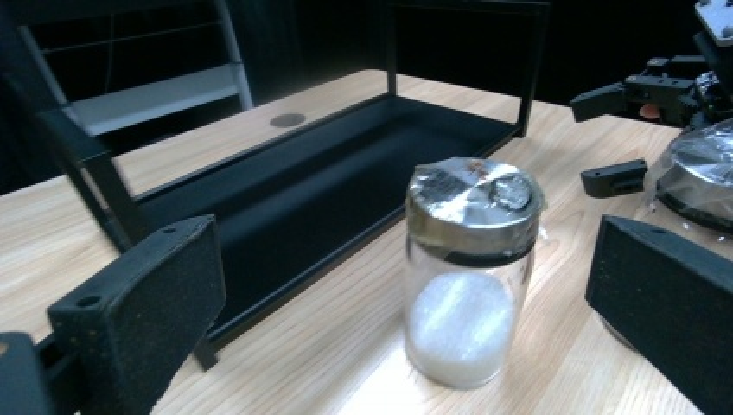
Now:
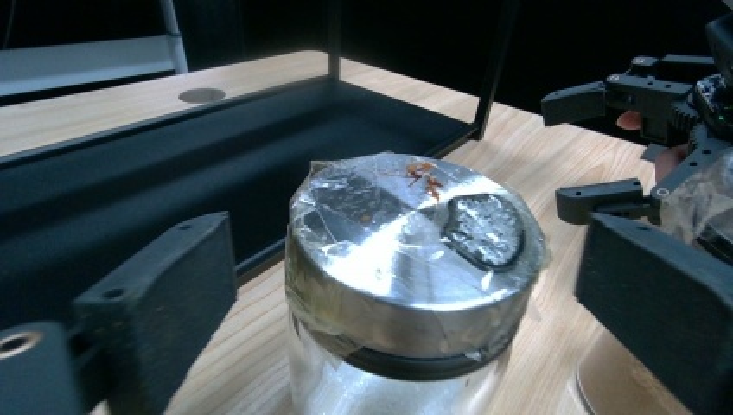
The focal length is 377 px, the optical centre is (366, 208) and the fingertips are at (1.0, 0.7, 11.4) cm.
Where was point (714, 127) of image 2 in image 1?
[707, 113]
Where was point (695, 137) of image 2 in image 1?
[694, 123]
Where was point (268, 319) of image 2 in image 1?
[373, 276]
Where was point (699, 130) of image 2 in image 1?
[697, 117]
